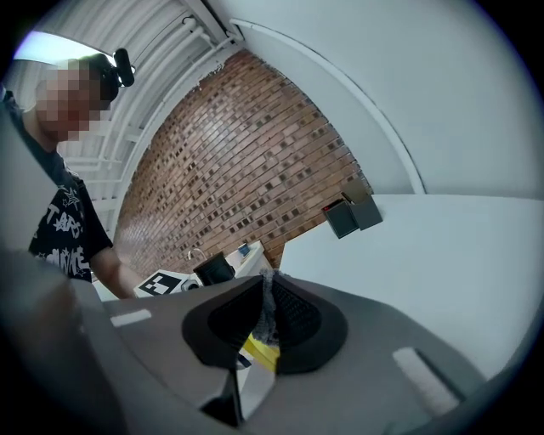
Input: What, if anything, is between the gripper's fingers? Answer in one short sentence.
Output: A thin, grey, soft-looking item appears to be between the black fingers.
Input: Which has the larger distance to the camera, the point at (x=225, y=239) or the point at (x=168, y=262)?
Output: the point at (x=168, y=262)
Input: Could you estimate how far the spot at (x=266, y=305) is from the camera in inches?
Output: ~3.7 in
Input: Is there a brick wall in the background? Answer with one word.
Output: Yes
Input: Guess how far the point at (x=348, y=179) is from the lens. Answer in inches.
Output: ~27.3 in
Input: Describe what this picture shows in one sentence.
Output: A wide-angle view from a gripper shows a person in a dark printed T-shirt beside a white work surface with a few small items on it, with a brick wall behind.
